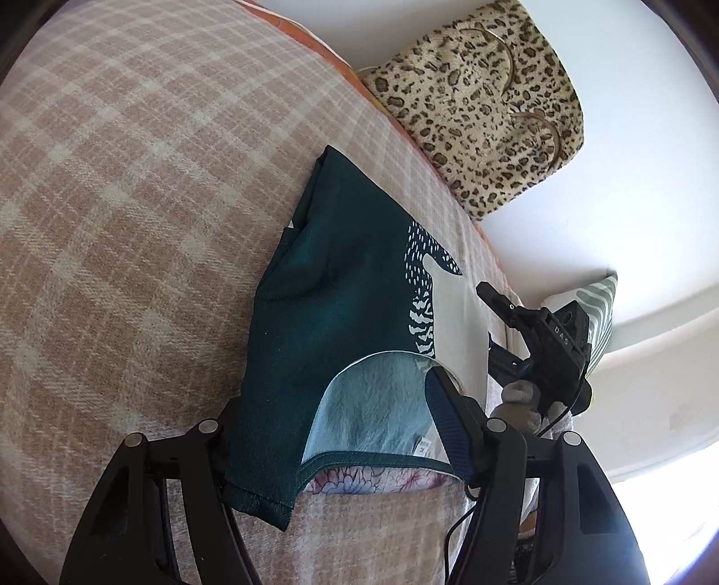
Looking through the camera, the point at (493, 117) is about 366 millimetres away.
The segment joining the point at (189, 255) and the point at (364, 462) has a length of 126 millimetres.
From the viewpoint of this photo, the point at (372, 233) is 175 millimetres away.
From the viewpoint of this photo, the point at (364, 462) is 118 millimetres away.
